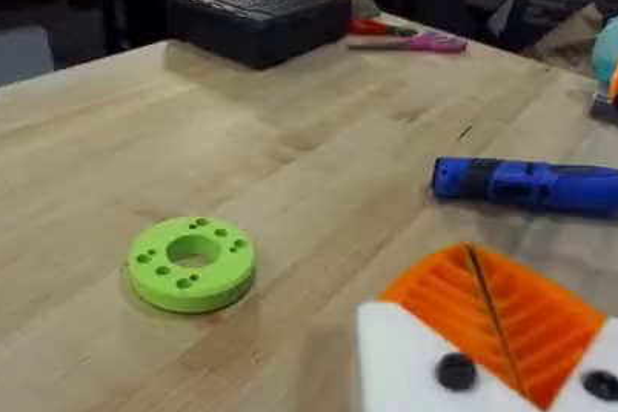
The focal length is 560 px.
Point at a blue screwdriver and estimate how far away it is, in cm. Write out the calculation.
Location: (540, 186)
Edges: (544, 209), (548, 163)
Size in pixels = √((548 − 544)² + (209 − 163)²) = 46 px
Actual size ≈ 4.4 cm
Depth = focal length × actual size ÷ size in pixels = 560 × 4.4 ÷ 46 = 53.6 cm
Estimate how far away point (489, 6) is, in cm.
149.6
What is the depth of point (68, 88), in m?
0.616
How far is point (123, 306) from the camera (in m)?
0.377
